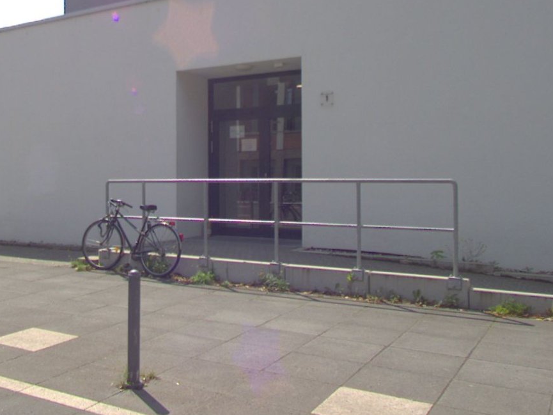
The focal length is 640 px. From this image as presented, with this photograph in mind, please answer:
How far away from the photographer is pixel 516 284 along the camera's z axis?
8.30 m

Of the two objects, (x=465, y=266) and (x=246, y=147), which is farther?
(x=246, y=147)

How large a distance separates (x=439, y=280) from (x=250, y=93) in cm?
644

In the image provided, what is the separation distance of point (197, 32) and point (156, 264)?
4078 millimetres

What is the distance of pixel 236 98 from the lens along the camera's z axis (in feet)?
41.3

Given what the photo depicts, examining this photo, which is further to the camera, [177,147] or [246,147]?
[246,147]

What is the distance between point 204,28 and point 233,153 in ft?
9.68

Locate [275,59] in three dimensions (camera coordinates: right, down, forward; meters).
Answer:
(-0.03, -2.23, 9.92)

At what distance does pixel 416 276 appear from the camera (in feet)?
26.8

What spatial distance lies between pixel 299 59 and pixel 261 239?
3.17 meters

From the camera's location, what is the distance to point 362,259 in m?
8.97

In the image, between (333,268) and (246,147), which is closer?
(333,268)

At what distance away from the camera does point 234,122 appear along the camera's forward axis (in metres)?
11.5

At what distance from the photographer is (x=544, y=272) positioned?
8.61 m

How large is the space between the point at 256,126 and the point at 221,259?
17.5 ft

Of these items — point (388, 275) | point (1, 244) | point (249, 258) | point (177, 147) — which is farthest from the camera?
point (1, 244)

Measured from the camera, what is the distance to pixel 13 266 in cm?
955

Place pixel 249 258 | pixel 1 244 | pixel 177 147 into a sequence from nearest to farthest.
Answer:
pixel 249 258 → pixel 177 147 → pixel 1 244

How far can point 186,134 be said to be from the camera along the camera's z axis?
10985mm

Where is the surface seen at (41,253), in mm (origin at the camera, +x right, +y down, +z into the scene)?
(-4311, 847, 11284)

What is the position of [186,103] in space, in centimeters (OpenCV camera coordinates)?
(-155, -174, 1093)

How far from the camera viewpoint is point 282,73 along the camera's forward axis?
11044 mm

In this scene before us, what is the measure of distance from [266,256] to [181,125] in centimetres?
309
